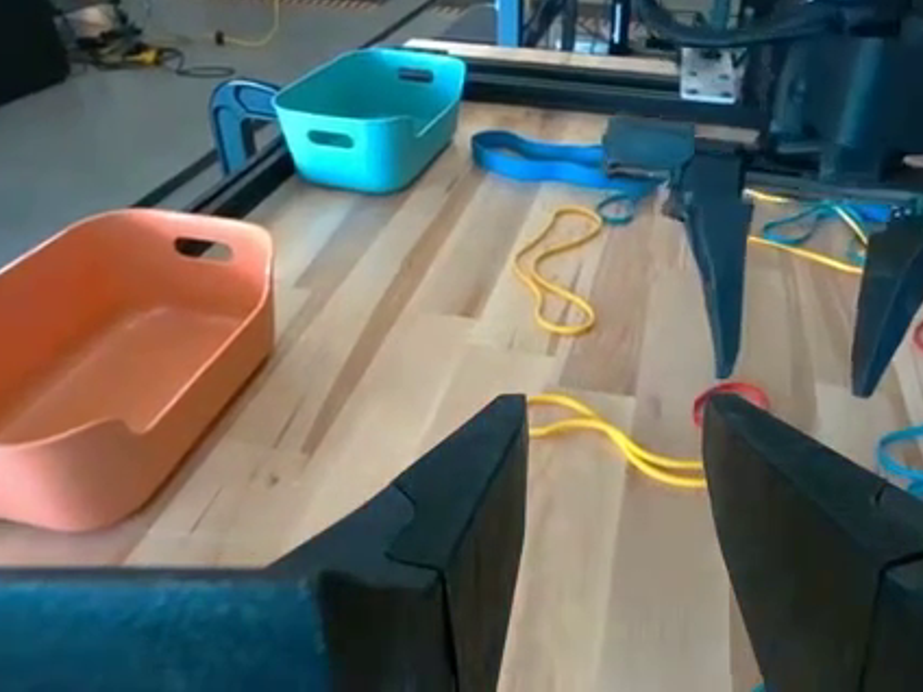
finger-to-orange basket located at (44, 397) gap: 0.32m
